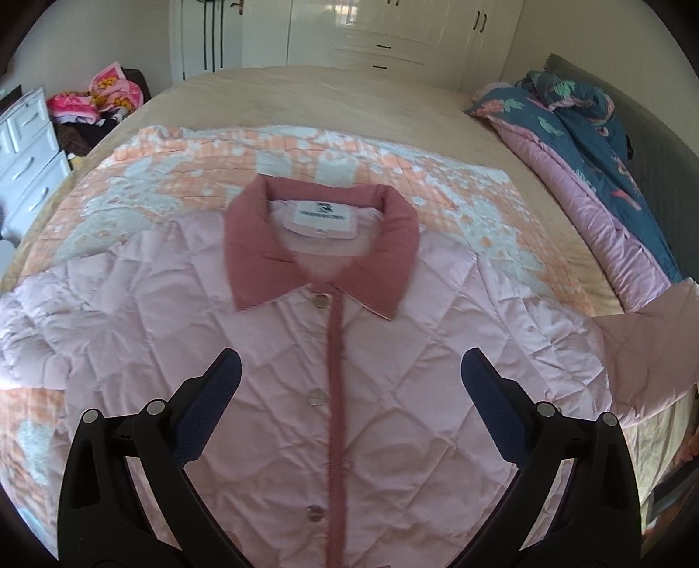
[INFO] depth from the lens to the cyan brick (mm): Can't see any cyan brick.
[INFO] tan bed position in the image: <331, 96>
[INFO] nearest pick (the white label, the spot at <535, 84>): white label
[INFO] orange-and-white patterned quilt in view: Y.
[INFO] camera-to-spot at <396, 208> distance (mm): 327
